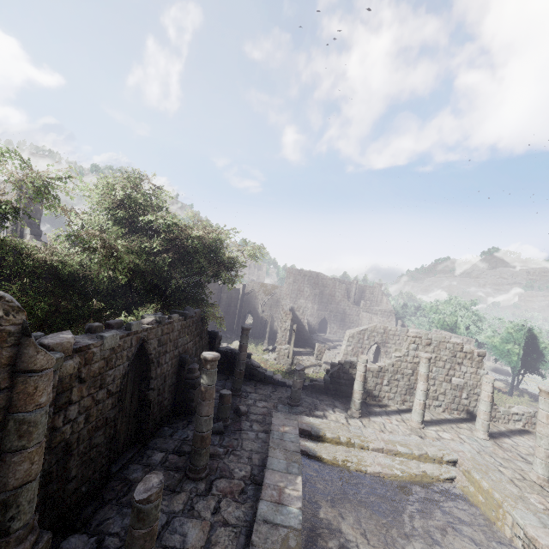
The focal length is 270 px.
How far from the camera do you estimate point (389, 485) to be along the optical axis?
415 inches

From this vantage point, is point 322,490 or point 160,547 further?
point 322,490

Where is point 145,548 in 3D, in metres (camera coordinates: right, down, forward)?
(-2.58, 5.47, 5.48)

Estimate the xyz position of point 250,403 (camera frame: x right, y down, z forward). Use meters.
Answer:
(-1.30, 7.13, 15.16)

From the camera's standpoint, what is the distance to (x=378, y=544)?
7.86m

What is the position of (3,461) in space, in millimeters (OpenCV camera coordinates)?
(-4501, 3093, 4551)

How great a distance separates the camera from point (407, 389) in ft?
58.5

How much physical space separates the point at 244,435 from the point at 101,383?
6949 mm

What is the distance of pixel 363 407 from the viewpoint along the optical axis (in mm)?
16734

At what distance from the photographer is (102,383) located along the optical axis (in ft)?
24.4

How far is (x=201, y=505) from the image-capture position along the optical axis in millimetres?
7898

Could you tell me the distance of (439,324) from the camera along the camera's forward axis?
3894 centimetres

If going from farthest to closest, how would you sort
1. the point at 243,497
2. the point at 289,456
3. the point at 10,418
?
the point at 289,456 > the point at 243,497 > the point at 10,418

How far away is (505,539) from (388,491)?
3471mm

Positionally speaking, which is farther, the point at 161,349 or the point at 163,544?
the point at 161,349

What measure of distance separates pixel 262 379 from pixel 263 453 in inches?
304

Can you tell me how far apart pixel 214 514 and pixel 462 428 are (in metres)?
15.0

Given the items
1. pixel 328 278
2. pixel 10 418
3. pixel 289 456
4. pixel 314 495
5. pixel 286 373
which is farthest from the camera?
pixel 328 278

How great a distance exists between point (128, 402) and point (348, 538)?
7964 millimetres

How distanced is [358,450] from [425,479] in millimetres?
2678

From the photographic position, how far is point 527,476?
11922mm

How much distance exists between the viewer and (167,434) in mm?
11188
